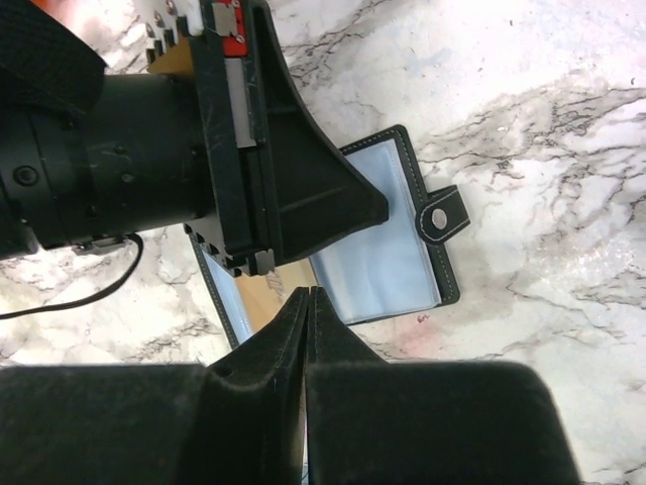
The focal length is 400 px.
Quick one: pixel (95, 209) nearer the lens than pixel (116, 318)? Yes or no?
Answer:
yes
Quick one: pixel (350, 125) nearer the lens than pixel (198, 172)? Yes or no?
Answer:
no
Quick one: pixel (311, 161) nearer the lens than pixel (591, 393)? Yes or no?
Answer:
yes
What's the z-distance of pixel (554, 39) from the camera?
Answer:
around 18.6 cm
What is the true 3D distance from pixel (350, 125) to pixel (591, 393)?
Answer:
around 19.8 cm
